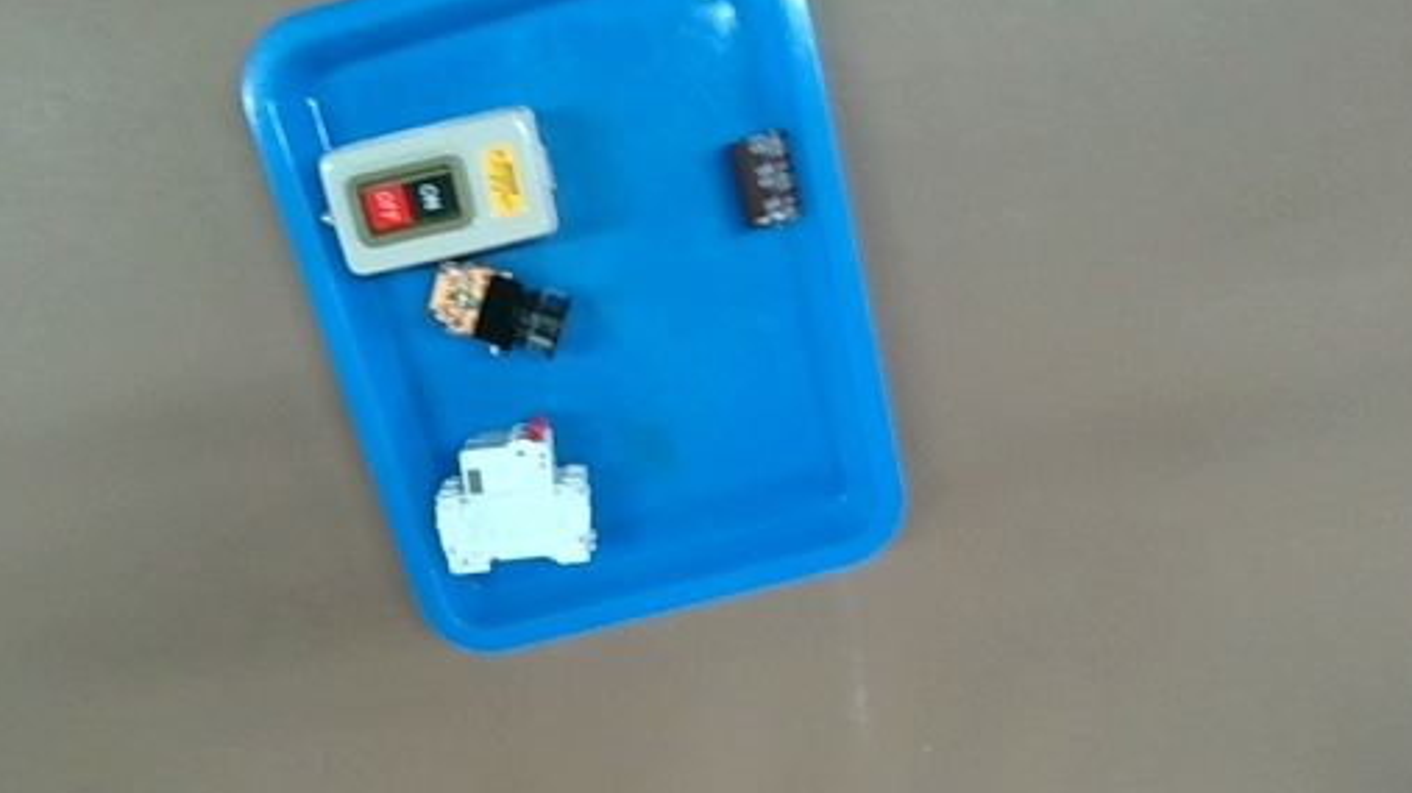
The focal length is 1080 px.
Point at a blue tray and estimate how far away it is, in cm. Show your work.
Pixel: (717, 393)
Opposite edges: (332, 358), (848, 207)
Apparent span = sqrt((848 - 332)^2 + (358 - 207)^2) = 538 px
Physical span ≈ 26.2 cm
Distance = focal length * physical span / apparent span = 1080 * 26.2 / 538 = 52.6 cm
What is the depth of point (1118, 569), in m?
0.605
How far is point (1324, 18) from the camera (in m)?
0.511
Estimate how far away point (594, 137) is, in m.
0.530
